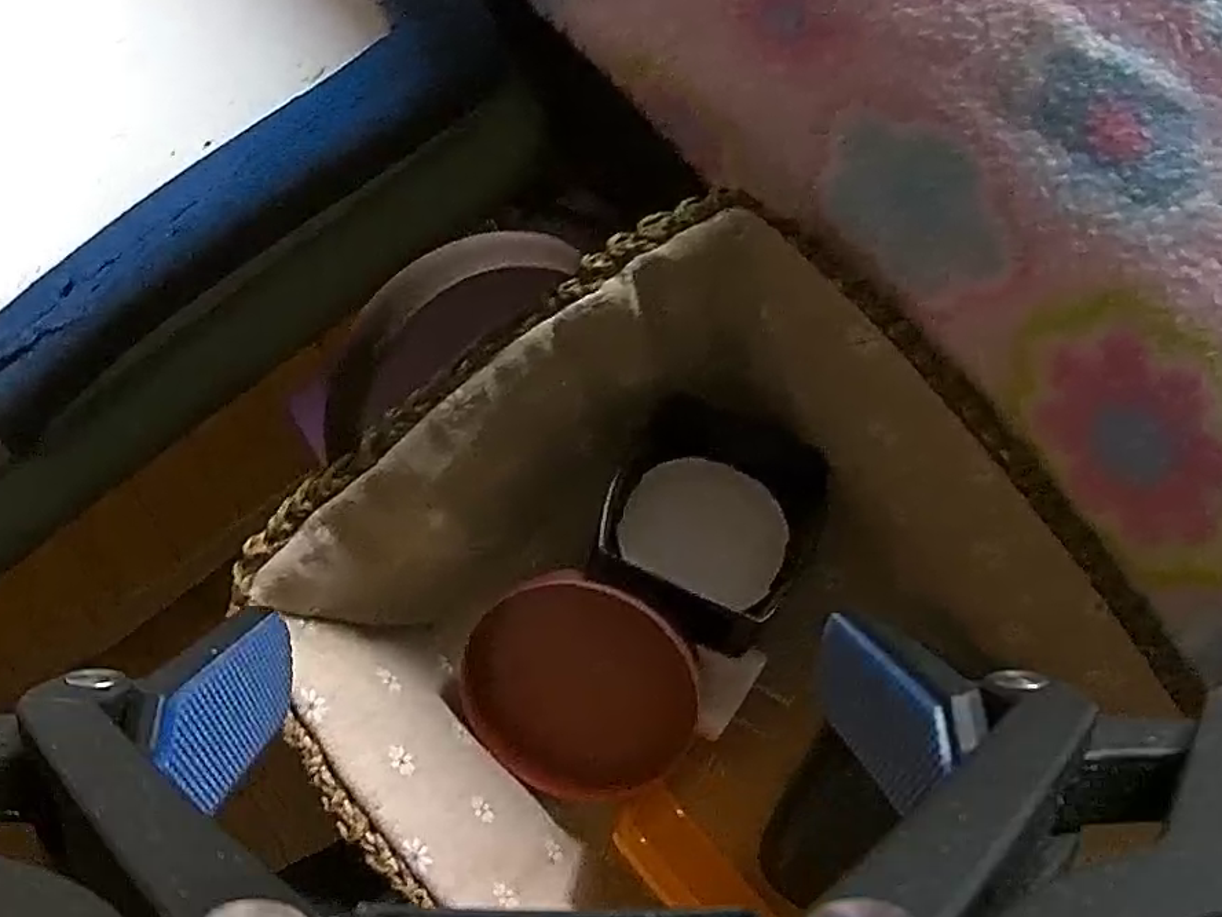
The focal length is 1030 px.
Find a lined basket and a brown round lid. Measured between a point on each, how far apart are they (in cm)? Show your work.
Lined basket: at (419, 450), depth ≈ 26.6 cm
Brown round lid: at (577, 684), depth ≈ 30.5 cm
Difference across the image ≈ 8.6 cm
Depth difference = 30.5 - 26.6 = 3.9 cm
Straight-line distance = √(difference across the image² + depth difference²) = √(8.6² + 3.9²) = 9.4 cm
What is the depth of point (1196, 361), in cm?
21.1
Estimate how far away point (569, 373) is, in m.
0.284
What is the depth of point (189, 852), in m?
0.068
